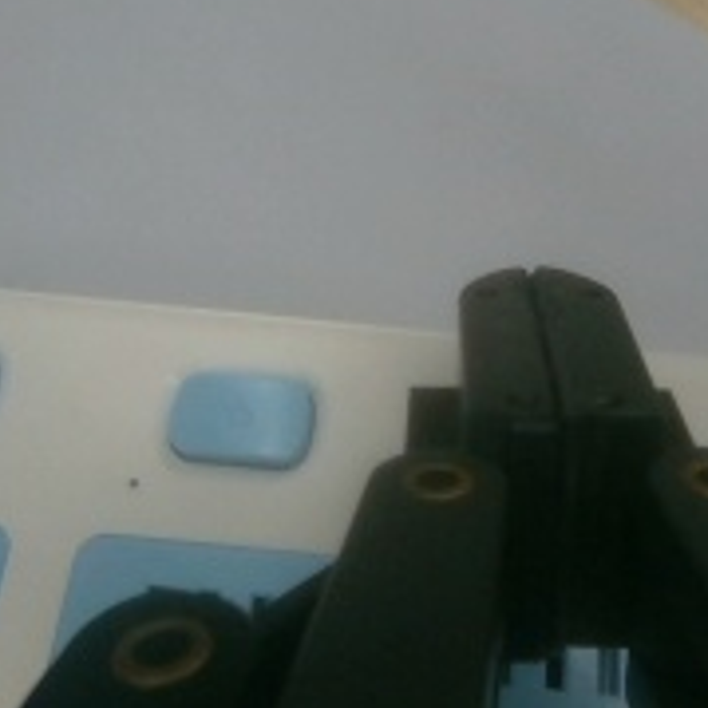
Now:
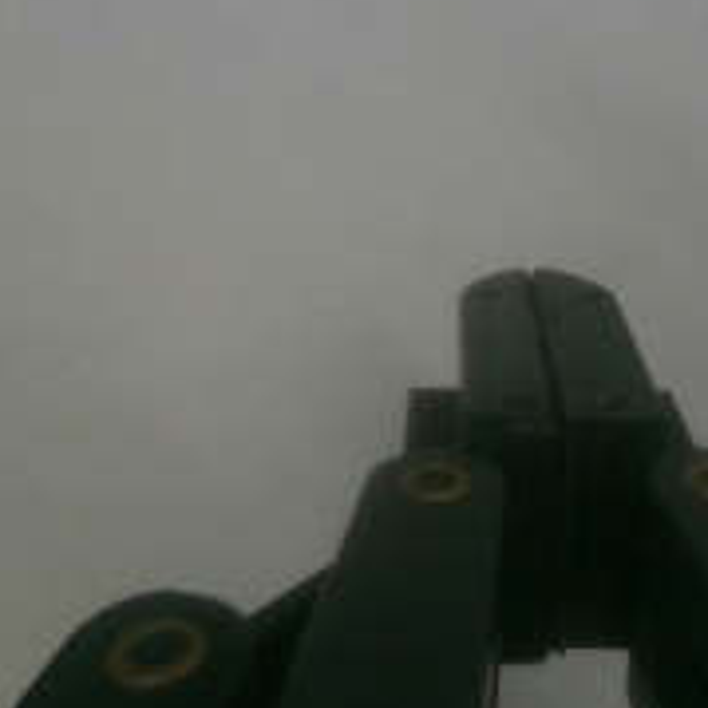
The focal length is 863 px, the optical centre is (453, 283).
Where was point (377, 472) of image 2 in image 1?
on the gripper
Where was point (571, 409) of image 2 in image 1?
on the gripper
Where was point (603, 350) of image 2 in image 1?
on the gripper
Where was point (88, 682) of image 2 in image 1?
on the gripper
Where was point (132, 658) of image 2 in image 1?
on the gripper
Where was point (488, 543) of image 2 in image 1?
on the gripper
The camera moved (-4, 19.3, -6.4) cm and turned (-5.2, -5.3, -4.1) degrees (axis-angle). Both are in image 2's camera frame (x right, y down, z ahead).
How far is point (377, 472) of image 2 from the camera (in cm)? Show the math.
Same point in image 1: it moves with the camera, so can't triangulate
Estimated depth ≈ 7.5 cm
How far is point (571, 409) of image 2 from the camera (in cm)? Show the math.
Same point in image 1: it moves with the camera, so can't triangulate
Estimated depth ≈ 8.0 cm
